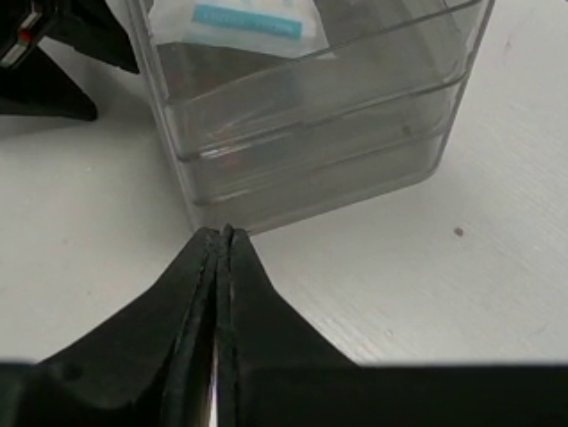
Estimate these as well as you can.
Tell me: pixel [116, 167] or pixel [242, 317], which is nearer the camera?
=> Pixel [242, 317].
Where along the depth axis is pixel [388, 222], counting from the camera (centimeters)?
=> 46.2 centimeters.
depth from camera for pixel [40, 2]
Answer in centimeters.
=> 40.2 centimeters.
